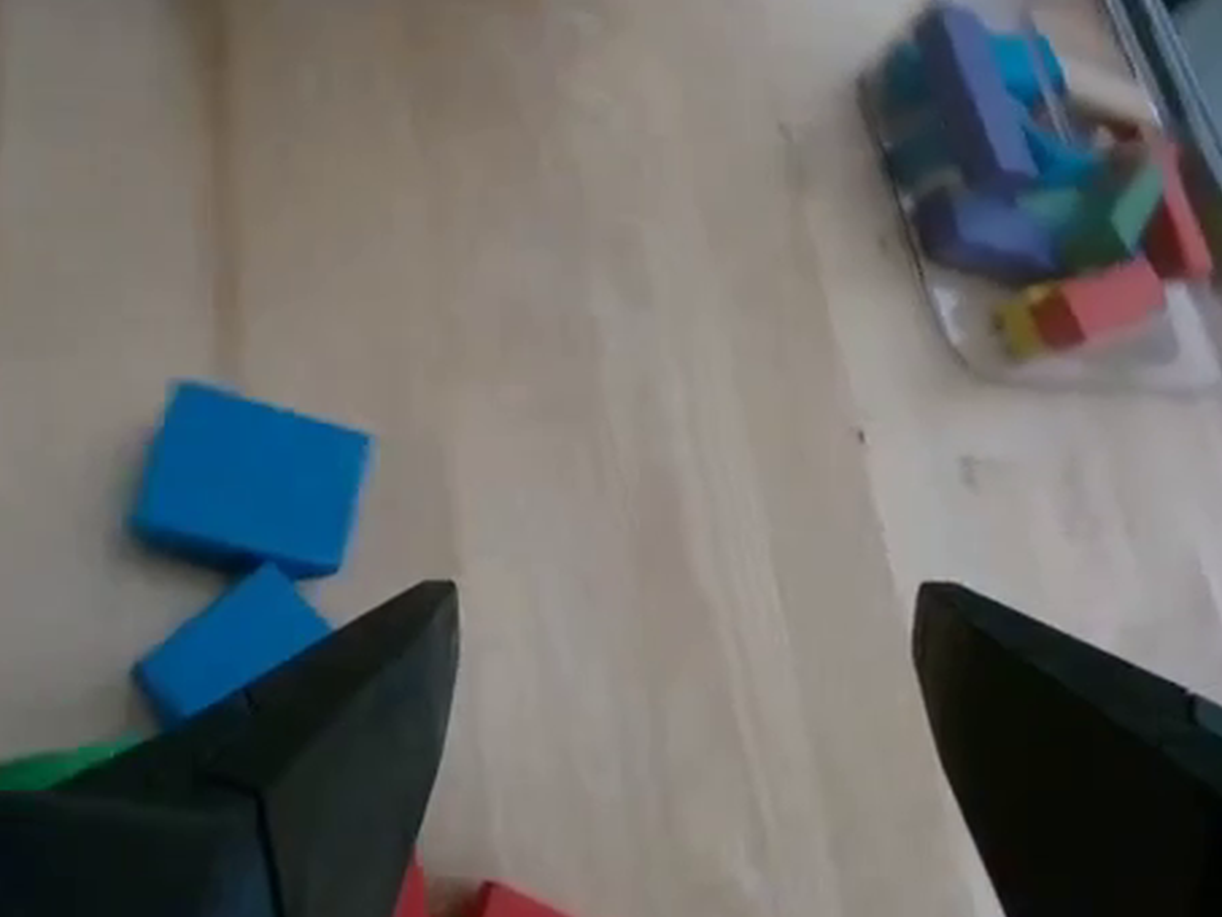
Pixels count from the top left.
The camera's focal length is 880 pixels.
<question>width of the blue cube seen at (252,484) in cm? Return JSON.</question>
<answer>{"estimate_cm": 3.8}</answer>
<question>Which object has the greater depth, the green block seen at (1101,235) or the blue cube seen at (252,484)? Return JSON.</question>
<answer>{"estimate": "green block"}</answer>
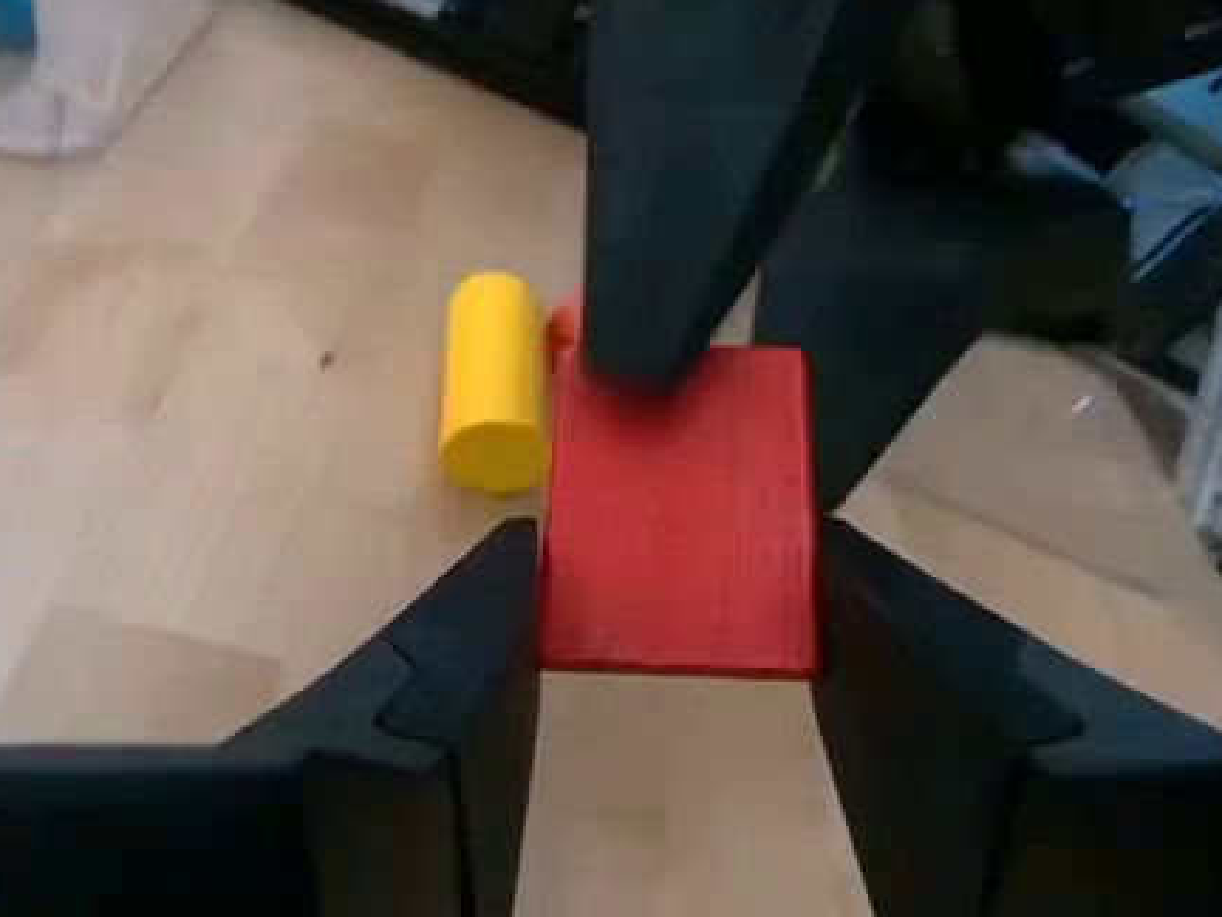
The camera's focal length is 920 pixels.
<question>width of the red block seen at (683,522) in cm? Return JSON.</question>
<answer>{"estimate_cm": 2.8}</answer>
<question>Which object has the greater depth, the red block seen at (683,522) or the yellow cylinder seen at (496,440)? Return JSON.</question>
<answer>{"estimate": "yellow cylinder"}</answer>
